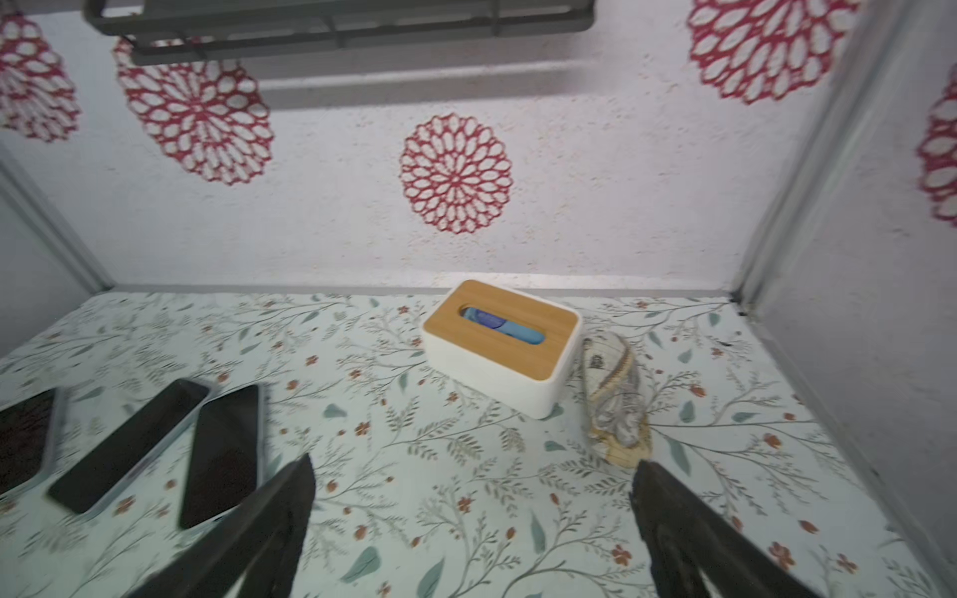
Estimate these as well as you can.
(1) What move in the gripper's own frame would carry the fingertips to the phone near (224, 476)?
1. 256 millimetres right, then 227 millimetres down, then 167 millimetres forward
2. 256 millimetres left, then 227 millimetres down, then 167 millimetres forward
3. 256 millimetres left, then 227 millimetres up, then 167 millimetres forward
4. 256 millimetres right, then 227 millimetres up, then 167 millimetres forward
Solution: 2. 256 millimetres left, then 227 millimetres down, then 167 millimetres forward
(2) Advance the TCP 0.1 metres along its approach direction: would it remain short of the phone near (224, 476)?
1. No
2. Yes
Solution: 2. Yes
